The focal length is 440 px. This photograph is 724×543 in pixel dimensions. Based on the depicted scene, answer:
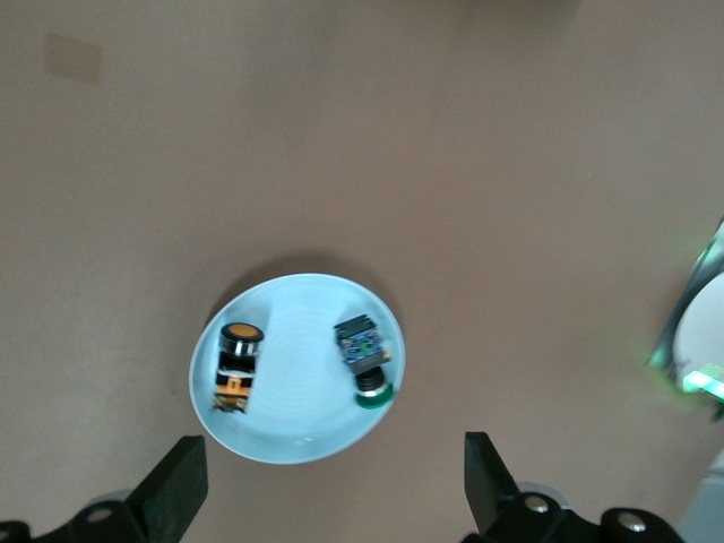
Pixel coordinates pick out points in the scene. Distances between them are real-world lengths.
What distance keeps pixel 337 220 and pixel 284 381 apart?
15.3cm

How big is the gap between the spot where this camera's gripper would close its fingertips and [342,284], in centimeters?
21.3

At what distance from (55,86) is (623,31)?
0.453 metres

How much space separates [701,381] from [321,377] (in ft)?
1.511

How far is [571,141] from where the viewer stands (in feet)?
1.338

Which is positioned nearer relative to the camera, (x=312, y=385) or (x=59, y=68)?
(x=59, y=68)

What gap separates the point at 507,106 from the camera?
1.236ft

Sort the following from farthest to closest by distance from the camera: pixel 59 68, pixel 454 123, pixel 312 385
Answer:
1. pixel 312 385
2. pixel 454 123
3. pixel 59 68

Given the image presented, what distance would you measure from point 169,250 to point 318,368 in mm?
163

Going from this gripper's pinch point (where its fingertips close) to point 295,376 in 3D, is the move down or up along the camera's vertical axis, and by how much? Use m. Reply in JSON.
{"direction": "down", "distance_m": 0.028}

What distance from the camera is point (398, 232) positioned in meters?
0.383

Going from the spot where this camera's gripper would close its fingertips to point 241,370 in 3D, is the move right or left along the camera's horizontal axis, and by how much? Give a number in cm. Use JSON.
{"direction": "left", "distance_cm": 8.6}

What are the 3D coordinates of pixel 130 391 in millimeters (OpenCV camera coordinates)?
(-192, 94, 356)

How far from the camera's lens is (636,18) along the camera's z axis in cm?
38.8

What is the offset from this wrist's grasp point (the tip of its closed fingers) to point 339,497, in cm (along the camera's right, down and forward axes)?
(-1.7, 17.0, 29.5)

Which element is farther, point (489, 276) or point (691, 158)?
point (691, 158)

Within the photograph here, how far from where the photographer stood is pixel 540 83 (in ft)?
1.243

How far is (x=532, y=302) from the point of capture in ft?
1.491

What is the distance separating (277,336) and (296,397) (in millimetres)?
66

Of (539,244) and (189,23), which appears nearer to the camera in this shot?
(189,23)

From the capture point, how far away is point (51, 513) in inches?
14.48

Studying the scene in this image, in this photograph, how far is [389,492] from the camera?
0.479 m

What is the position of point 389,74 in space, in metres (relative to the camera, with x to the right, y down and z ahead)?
(0.019, -0.157, 0.338)

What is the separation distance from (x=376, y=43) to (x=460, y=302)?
0.239 meters

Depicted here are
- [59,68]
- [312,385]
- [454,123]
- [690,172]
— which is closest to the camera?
[59,68]

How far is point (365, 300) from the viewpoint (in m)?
0.384

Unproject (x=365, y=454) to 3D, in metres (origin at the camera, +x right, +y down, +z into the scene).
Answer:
(0.000, 0.183, 0.451)
